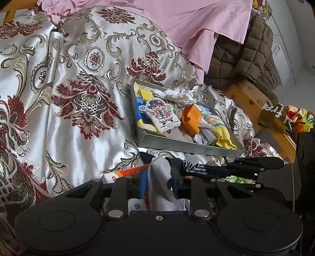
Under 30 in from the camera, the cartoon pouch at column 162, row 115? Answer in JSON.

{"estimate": true}

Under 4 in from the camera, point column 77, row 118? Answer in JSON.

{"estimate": false}

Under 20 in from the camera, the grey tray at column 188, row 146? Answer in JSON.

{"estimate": true}

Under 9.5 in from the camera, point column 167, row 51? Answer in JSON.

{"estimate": false}

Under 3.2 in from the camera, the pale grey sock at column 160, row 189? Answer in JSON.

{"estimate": false}

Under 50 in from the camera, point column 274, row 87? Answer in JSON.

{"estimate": false}

